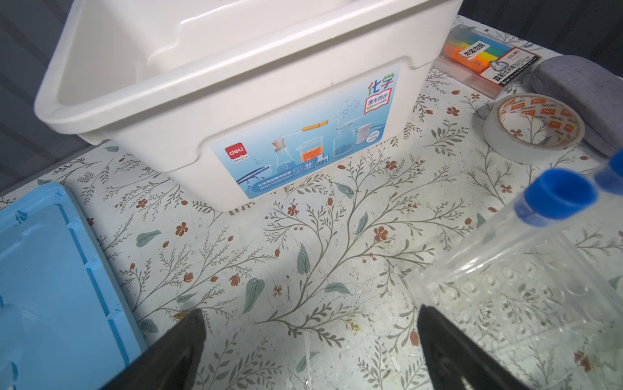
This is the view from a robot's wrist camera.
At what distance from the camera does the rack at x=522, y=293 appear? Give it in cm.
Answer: About 20.1 cm.
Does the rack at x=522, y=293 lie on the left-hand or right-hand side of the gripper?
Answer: Right.
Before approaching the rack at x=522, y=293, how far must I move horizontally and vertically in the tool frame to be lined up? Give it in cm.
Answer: Right: 19.6 cm / down: 7.8 cm.
